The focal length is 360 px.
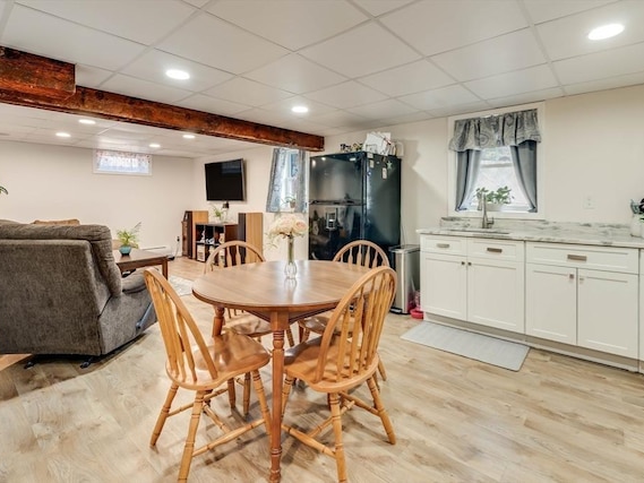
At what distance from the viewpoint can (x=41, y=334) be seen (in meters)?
2.72

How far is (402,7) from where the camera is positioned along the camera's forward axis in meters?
1.82

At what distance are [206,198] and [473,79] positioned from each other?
6.22 metres

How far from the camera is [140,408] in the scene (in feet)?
7.23

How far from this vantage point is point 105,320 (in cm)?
277

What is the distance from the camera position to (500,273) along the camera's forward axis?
313 centimetres

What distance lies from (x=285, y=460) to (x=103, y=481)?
2.64 feet

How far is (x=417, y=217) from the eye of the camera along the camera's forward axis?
14.0 feet

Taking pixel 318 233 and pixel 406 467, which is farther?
pixel 318 233

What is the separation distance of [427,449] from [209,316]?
9.00 ft

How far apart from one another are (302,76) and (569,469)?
9.69 ft

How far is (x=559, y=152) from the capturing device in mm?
3254

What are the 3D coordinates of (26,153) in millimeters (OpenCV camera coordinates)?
(-4966, -1488, 6187)

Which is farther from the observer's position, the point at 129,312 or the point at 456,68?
the point at 129,312

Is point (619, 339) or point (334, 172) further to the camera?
point (334, 172)

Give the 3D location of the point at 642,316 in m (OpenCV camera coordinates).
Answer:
(2.28, 0.53, 2.45)

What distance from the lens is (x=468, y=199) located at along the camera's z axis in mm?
3914

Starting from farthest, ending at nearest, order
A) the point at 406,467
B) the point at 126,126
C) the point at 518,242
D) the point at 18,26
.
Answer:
the point at 126,126
the point at 518,242
the point at 18,26
the point at 406,467

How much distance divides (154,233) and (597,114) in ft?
25.2

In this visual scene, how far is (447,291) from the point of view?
137 inches

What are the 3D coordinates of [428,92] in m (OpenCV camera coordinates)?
(0.95, -1.33, 3.14)

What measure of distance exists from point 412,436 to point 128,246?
10.8 ft

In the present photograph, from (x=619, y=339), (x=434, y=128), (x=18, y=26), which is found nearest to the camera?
(x=18, y=26)
